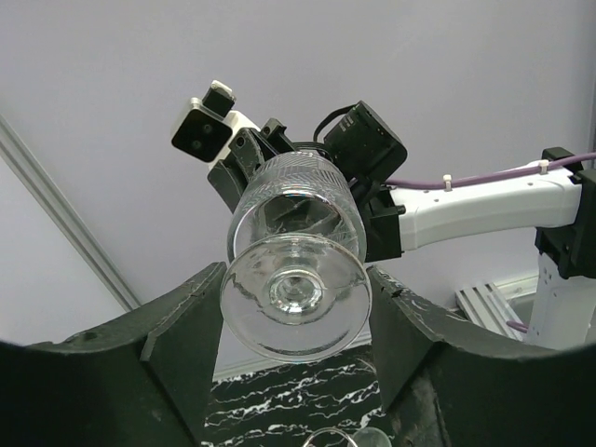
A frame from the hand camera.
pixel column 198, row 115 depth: 296 mm
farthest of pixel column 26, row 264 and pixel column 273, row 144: pixel column 26, row 264
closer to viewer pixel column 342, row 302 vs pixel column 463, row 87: pixel column 342, row 302
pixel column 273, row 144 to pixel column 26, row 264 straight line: 579 mm
